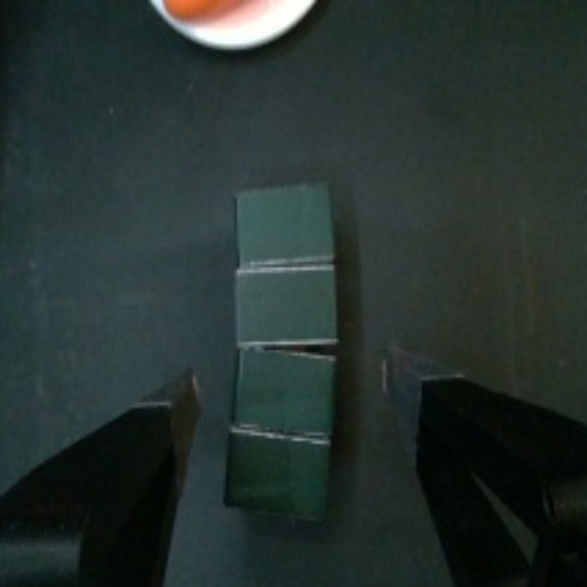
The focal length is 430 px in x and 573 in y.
Q1. Please determine how far apart the roll at <285, 351> and the surface at <395, 186> are. Give it in mm.
A1. 86

Q2. Please determine how far apart the surface at <400, 230> and the surface at <409, 230> are. Give it in mm.
A2. 4

Q3. Please determine how far apart the surface at <106, 230> and the surface at <345, 84> are. Give it in mm.
A3. 124

Q4. Please determine how far apart the surface at <524, 263> and the surface at <428, 130> are. Give it in mm.
A4. 64

